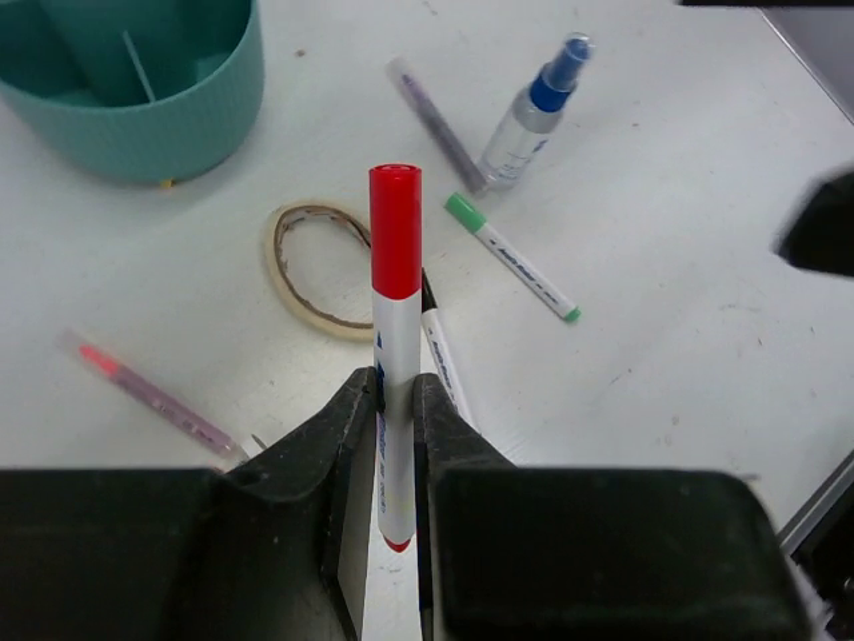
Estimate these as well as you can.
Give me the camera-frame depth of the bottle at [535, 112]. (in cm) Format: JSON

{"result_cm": 30.1}

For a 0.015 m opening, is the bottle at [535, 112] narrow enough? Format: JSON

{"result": false}

